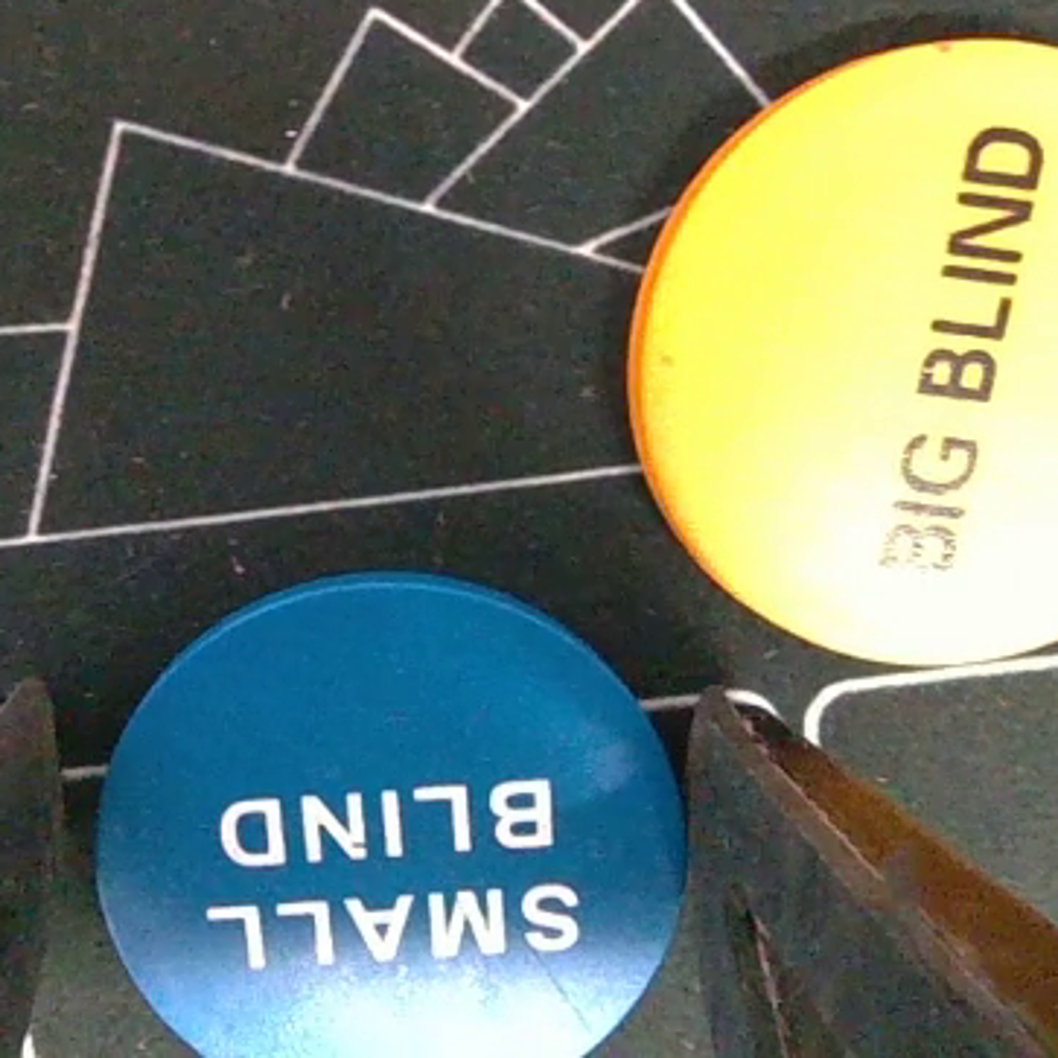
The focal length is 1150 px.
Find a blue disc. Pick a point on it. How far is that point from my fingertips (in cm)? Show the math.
Where the fingertips would meet: at (373, 761), depth ≈ 9.6 cm
Blue disc: at (397, 817), depth ≈ 9.0 cm
Ahead = object depth - fingertip depth = 9.0 - 9.6 = -0.6 cm
Right of the fingertips ≈ 0.2 cm
Down from the fingertips ≈ 0.3 cm
Distance = √(ahead² + right² + down²) = √((-0.6)² + 0.2² + 0.3²) = 0.7 cm
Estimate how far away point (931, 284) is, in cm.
8.6
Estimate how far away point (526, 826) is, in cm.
9.0
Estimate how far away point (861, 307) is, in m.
0.086
